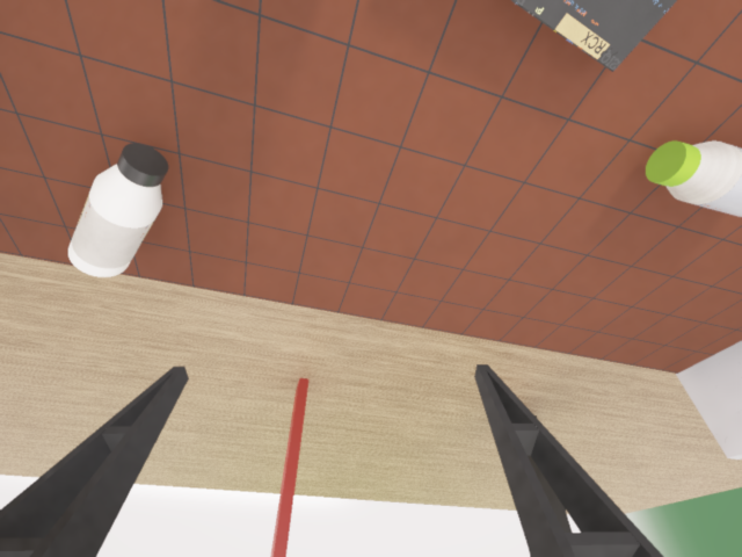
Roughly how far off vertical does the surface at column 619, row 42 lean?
90°
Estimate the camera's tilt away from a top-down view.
48°
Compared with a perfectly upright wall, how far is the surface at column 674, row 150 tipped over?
0°
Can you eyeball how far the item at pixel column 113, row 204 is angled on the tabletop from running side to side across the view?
48°
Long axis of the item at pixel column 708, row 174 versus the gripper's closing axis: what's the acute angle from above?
15°
